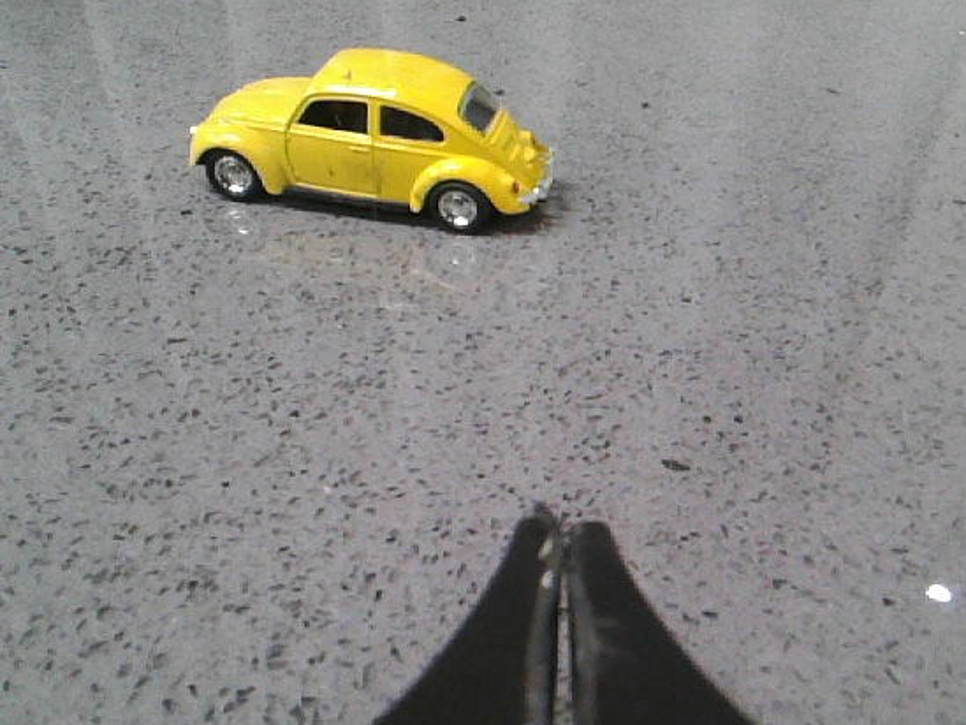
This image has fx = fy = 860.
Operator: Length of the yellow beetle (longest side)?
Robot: 10.3 centimetres
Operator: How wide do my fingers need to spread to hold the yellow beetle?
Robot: 4.7 centimetres
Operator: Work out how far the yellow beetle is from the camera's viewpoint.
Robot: 25.0 centimetres
